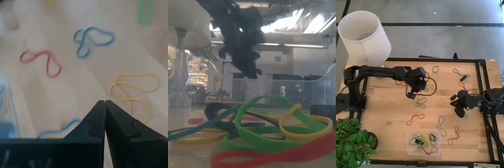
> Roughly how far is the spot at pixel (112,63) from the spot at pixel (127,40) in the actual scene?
5 cm.
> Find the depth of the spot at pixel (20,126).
29 cm.
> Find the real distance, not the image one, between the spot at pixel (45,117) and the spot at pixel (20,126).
6 cm.
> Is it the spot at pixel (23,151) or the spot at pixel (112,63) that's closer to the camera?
The spot at pixel (23,151).
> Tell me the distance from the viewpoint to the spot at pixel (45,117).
27 cm.
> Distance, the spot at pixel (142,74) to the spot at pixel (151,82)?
2 cm.
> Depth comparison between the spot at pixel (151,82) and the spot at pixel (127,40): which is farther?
The spot at pixel (127,40).
